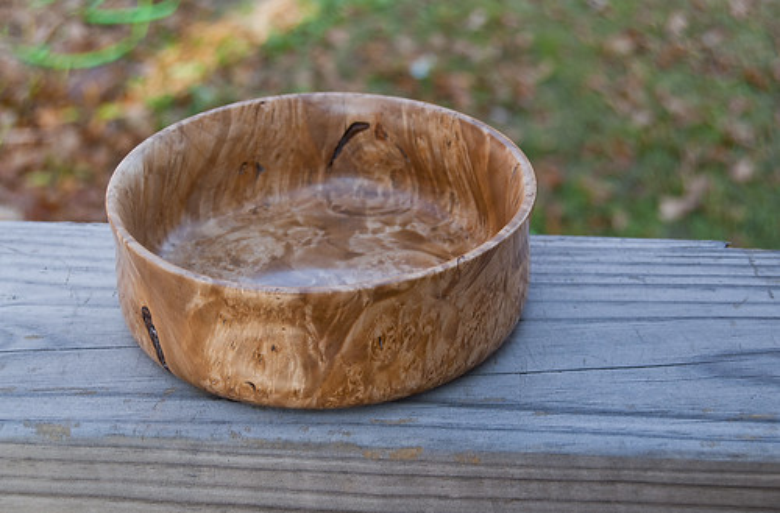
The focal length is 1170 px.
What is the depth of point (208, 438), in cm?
50.0
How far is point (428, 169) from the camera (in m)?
0.657
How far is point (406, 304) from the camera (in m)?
0.479
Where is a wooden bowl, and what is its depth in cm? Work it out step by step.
Location: (322, 247)
Opposite edges: (119, 256), (528, 240)
Size in the image = sqrt((528 - 119)**2 + (256 - 240)**2) = 409 px
Real size ~ 20.8 cm
Distance = focal length * real size / size in the image = 1170 * 20.8 / 409 = 59.5 cm
